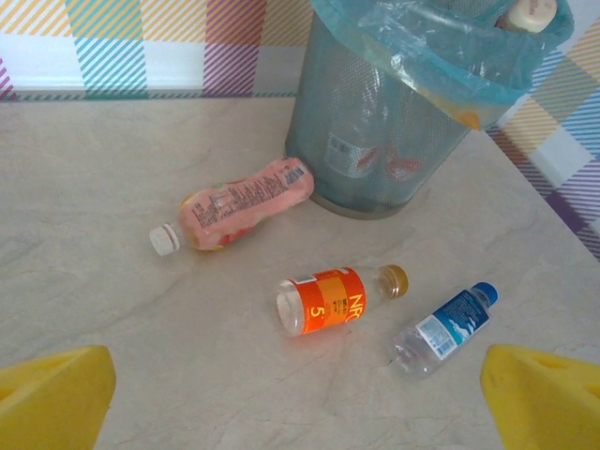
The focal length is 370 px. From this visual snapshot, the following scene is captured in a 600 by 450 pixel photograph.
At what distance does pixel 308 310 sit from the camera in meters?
0.356

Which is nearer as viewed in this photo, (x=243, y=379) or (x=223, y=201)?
(x=243, y=379)

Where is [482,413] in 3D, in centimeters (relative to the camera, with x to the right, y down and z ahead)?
(20.4, 20.4, 39.7)

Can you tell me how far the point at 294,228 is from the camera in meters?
0.486

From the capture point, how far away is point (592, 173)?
0.658 m

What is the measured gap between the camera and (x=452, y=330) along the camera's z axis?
0.386 metres

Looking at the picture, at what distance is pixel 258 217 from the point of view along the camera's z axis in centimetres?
42.7

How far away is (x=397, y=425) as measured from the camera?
369mm

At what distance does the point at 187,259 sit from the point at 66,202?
0.522 feet

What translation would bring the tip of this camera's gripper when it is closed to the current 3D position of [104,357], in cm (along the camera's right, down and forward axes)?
(-4.8, -0.3, -0.3)

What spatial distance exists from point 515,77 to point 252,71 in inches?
16.58

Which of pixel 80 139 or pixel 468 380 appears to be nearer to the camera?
pixel 468 380

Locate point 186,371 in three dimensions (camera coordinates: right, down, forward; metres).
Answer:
(-0.104, 0.140, 0.351)

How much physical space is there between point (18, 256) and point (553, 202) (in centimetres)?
87.6

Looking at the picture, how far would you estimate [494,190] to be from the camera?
64.3 centimetres

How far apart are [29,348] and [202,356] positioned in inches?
6.04

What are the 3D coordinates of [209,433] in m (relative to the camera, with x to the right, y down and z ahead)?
(-0.076, 0.185, 0.326)

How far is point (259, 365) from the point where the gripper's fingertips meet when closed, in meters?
0.300

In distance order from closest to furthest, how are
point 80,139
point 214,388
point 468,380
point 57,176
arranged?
1. point 214,388
2. point 468,380
3. point 57,176
4. point 80,139

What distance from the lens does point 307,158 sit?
0.491 metres

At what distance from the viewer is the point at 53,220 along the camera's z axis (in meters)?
0.409

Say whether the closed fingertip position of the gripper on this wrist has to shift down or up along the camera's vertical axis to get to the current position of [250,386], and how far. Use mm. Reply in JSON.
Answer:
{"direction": "down", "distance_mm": 121}

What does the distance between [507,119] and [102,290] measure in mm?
828

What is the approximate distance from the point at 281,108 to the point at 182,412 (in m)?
0.486

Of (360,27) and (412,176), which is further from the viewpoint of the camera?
(412,176)

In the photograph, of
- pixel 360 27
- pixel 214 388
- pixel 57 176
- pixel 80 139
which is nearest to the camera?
pixel 360 27

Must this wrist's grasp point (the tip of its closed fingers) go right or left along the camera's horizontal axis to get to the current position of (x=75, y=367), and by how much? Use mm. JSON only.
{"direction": "left", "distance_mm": 48}
